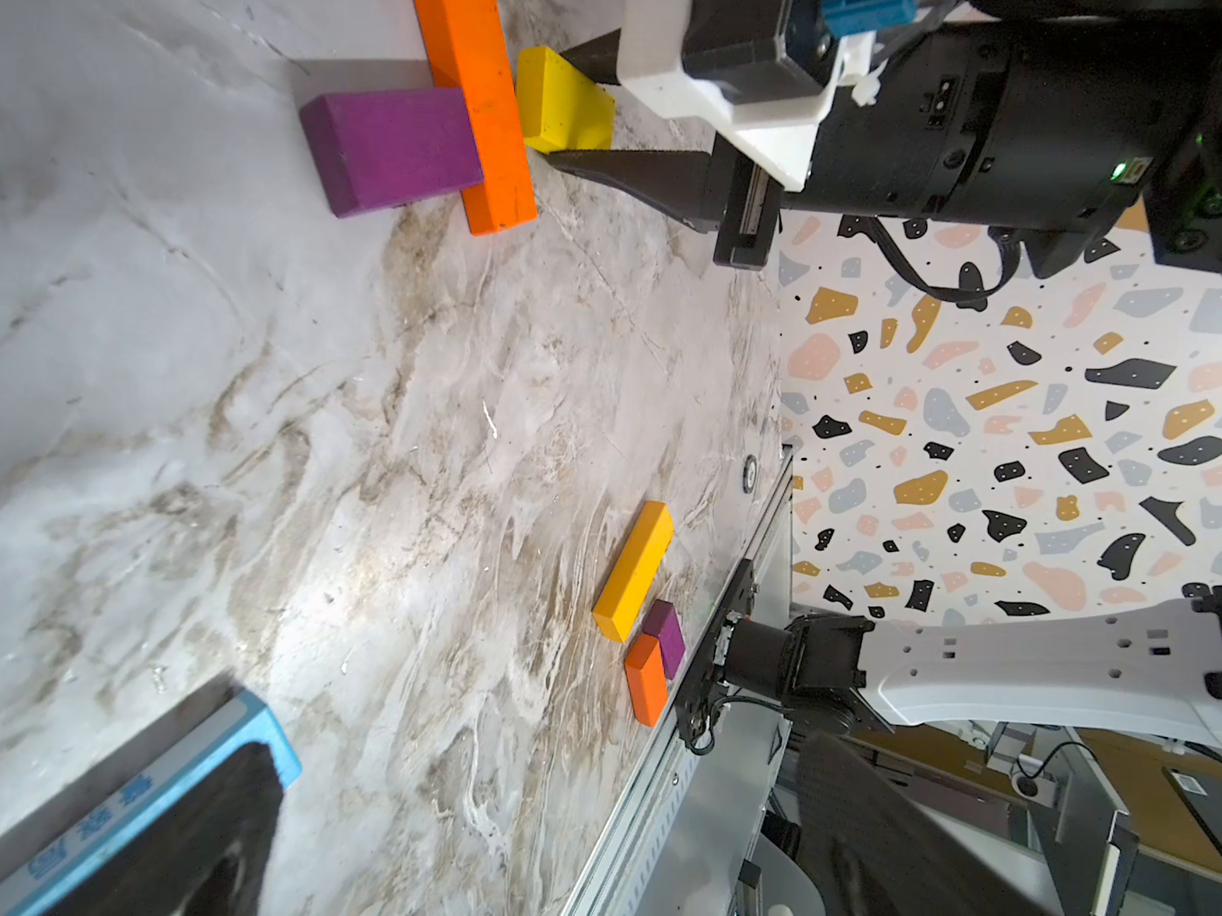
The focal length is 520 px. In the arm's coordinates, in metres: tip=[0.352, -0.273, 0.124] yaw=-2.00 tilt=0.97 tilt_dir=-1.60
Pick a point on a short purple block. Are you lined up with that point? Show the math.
Short purple block: at (658, 626)
Where the gripper would land if lowered vertically: (252, 613)
Gap right in the picture ~ 0.277 m
Gap up in the picture ~ -0.102 m
Picture right, in the arm's axes = (cos(yaw), sin(yaw)) = (cos(-2.00), sin(-2.00)) = (-0.416, -0.909)
Picture up, in the arm's axes = (-sin(yaw), cos(yaw)) = (0.909, -0.416)
Move = gap right * picture right + gap up * picture up = 0.277 * (-0.416, -0.909) + (-0.102) * (0.909, -0.416) = (-0.208, -0.209) m
New position = tip + move = (0.352, -0.273) + (-0.208, -0.209) = (0.144, -0.482) m
Distance to move = sqrt((-0.208)**2 + (-0.209)**2) = 0.295 m
Lined up (within 0.02 m)? 0.295 >= 0.02, so no
